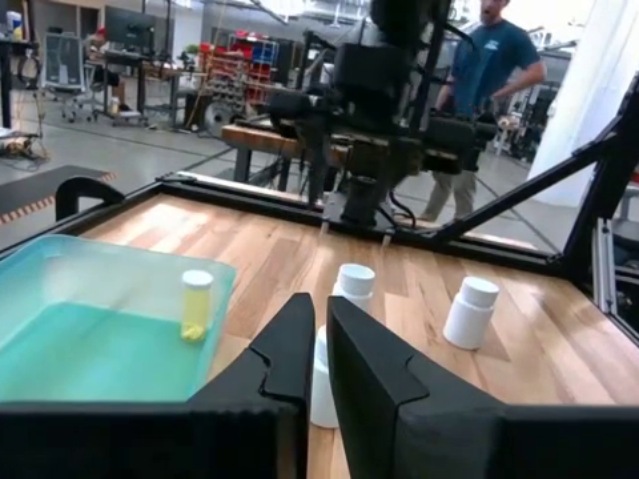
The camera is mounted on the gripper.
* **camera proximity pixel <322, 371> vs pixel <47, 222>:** pixel <322, 371>
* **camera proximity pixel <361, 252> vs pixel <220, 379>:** pixel <220, 379>
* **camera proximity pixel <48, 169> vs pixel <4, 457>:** pixel <4, 457>
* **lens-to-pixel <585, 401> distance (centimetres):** 43.6
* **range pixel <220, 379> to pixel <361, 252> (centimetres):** 63.5
